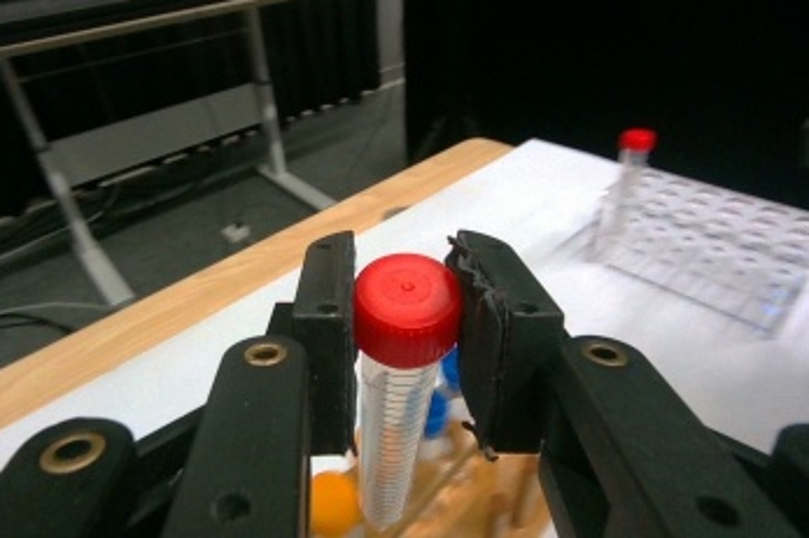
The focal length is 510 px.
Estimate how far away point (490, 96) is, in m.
1.384
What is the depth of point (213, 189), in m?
2.005
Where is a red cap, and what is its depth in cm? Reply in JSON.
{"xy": [406, 292], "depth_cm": 9.5}
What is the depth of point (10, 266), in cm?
167.1
